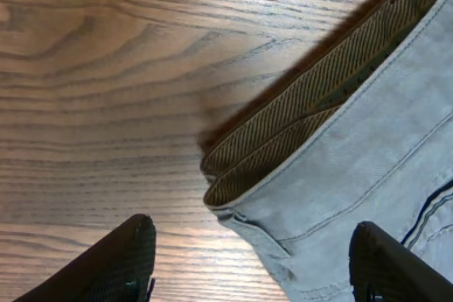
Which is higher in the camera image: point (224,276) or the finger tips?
the finger tips

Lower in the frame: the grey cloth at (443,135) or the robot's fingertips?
the robot's fingertips

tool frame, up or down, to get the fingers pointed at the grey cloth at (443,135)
down

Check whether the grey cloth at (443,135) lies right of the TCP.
yes

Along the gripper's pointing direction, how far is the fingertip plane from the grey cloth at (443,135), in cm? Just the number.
11

